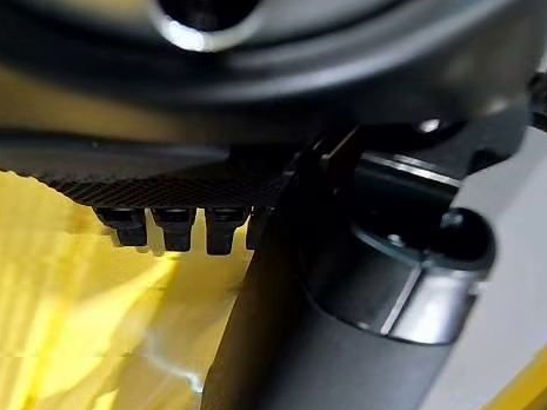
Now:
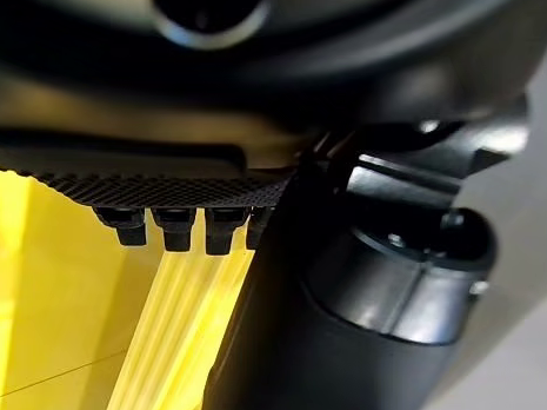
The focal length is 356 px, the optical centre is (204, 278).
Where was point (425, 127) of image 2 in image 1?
on the gripper
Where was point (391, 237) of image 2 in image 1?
on the gripper
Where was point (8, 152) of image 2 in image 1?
on the gripper
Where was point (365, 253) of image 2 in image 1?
on the gripper
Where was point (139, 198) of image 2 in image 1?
on the gripper
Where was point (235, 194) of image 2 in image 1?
on the gripper
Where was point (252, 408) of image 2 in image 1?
on the gripper
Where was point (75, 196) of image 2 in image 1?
on the gripper
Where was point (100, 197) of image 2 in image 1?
on the gripper
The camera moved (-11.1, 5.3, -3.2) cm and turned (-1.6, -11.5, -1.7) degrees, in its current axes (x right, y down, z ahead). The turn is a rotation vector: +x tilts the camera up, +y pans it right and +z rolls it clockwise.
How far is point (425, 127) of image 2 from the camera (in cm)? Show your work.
In image 1: it moves with the camera, so can't triangulate
Depth ≈ 4.8 cm
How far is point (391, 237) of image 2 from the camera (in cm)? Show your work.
In image 1: it moves with the camera, so can't triangulate
Depth ≈ 5.0 cm
